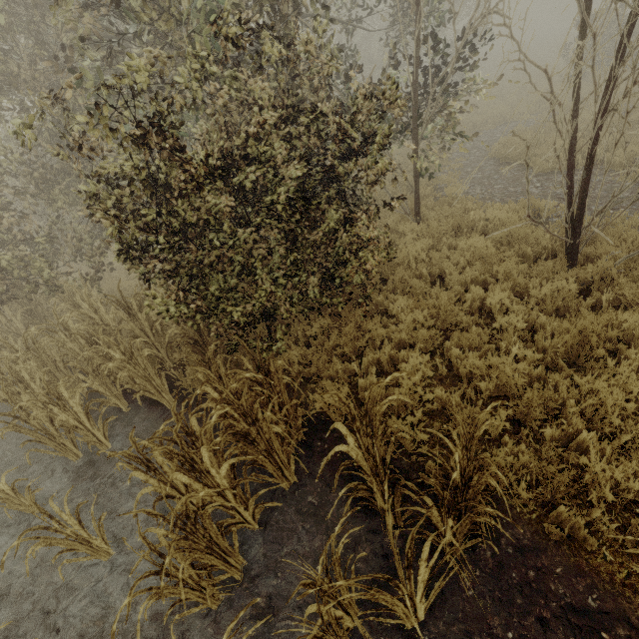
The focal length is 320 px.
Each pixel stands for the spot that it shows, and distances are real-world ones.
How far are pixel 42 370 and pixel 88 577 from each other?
333cm

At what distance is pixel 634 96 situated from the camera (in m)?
3.23

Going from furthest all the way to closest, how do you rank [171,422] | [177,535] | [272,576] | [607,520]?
[171,422]
[272,576]
[607,520]
[177,535]

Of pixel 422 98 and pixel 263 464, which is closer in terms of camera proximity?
pixel 263 464

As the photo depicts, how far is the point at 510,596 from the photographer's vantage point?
9.05 feet

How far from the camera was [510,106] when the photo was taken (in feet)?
60.1

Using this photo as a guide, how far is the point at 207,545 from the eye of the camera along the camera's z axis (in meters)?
2.96

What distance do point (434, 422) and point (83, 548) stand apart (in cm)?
430

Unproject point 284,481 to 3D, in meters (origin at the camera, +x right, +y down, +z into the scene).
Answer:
(-0.43, 1.97, 3.87)

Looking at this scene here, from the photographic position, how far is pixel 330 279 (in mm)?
5270

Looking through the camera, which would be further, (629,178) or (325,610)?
(629,178)

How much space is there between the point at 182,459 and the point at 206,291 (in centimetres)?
251

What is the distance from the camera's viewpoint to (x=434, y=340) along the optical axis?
4.92 meters

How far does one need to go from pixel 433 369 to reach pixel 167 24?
6054 mm

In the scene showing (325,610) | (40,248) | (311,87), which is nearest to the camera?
(325,610)

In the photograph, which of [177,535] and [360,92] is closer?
[177,535]

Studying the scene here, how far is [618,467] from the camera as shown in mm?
2912

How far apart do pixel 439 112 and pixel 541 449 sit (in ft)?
26.1

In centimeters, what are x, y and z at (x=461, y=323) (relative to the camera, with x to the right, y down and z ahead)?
(229, 7, 513)

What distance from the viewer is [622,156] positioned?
8742 millimetres

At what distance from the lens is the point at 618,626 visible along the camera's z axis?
248 centimetres

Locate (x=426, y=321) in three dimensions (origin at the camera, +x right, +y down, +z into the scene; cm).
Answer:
(172, 4, 513)

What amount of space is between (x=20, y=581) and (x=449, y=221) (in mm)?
9528
